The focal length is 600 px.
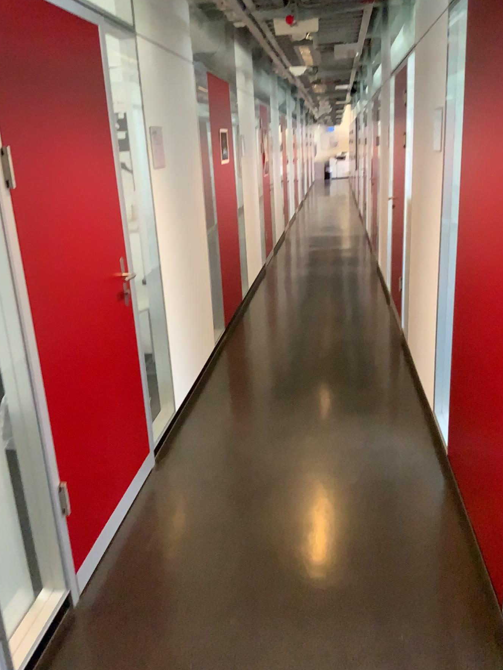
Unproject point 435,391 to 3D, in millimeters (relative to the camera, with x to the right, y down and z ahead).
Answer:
(993, 302, 3245)

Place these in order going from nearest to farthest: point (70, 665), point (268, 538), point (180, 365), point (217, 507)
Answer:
point (70, 665) → point (268, 538) → point (217, 507) → point (180, 365)

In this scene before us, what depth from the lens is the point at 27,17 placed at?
1.94 meters

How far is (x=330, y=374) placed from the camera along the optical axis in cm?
436

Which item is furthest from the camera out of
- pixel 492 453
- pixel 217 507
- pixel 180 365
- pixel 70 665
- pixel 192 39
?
pixel 192 39

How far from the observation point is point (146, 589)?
2.29 metres

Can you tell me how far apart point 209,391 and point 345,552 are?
191 centimetres

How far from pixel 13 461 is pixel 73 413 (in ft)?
0.94

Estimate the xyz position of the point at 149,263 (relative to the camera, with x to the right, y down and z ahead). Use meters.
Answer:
(-0.55, -0.39, 3.27)

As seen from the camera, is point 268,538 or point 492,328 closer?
point 492,328

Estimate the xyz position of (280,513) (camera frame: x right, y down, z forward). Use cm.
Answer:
(13, 80, 272)

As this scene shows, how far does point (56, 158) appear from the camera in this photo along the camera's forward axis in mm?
2138

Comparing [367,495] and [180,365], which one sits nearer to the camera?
[367,495]

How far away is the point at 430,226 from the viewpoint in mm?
3204

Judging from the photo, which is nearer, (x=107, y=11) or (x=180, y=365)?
(x=107, y=11)

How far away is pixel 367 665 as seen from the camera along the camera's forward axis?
1.90 meters

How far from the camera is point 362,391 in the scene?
4.04 m

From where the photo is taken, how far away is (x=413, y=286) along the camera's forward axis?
145 inches

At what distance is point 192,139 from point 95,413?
2.46 meters

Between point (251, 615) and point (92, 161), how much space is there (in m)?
1.85

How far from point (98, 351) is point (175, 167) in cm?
174

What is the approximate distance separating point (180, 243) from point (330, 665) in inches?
105

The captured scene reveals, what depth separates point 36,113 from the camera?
6.54ft
